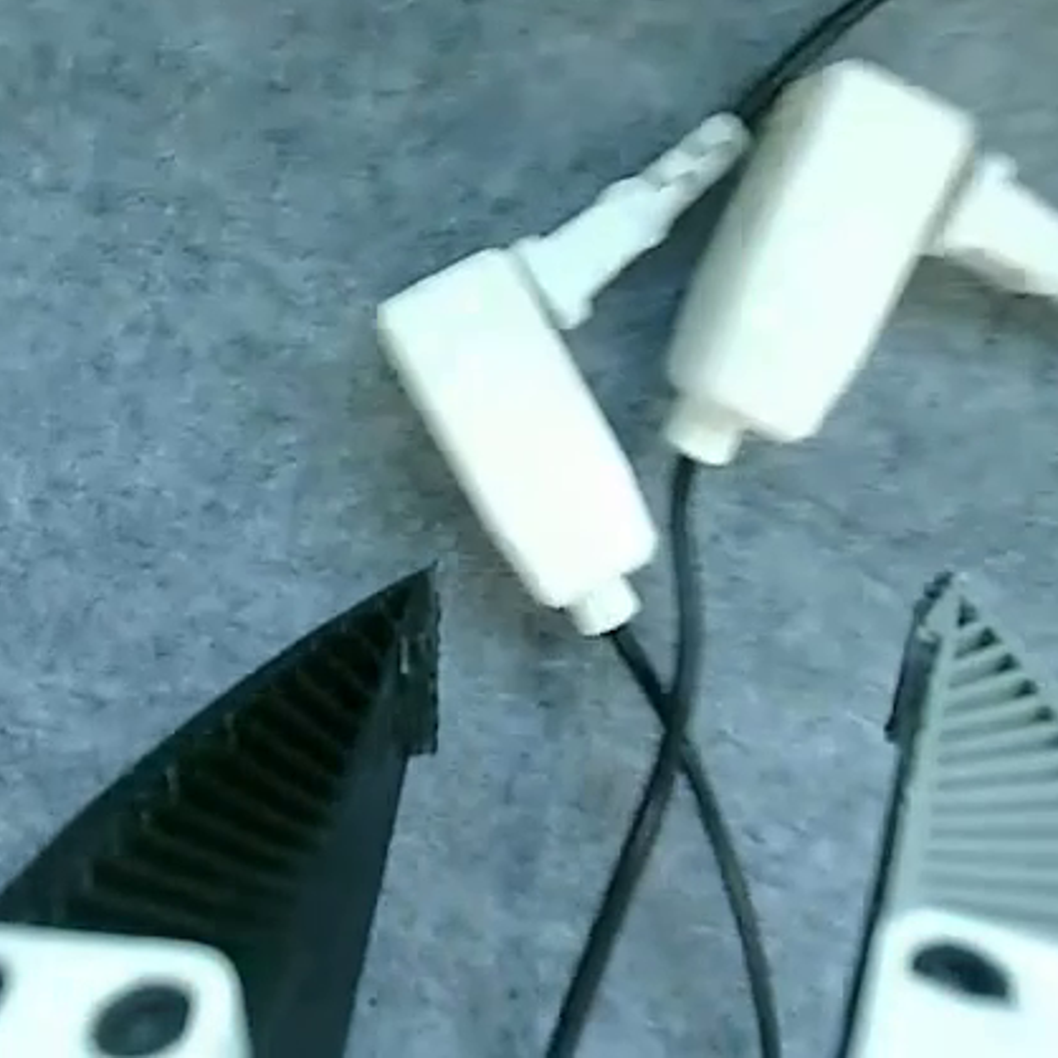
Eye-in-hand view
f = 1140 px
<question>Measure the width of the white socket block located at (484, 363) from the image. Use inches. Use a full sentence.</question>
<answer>In reality, the white socket block located at (484, 363) is 0.8 inches wide.</answer>
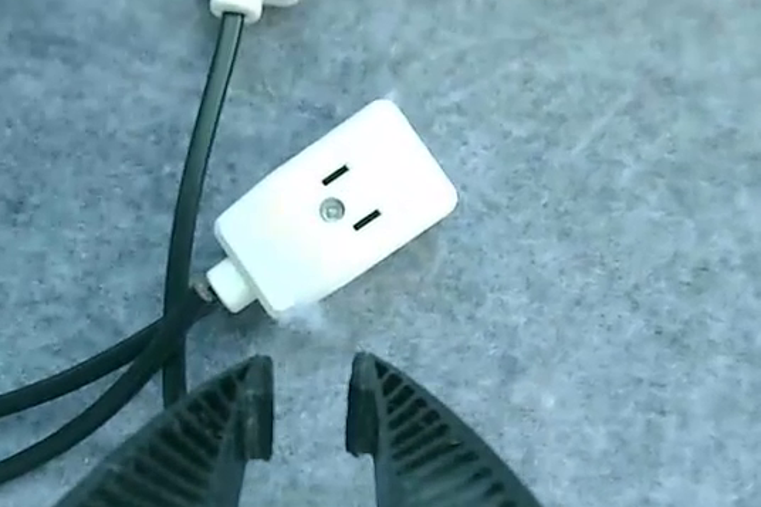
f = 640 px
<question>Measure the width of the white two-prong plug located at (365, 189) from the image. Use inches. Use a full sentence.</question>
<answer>In reality, the white two-prong plug located at (365, 189) is 1.1 inches wide.</answer>
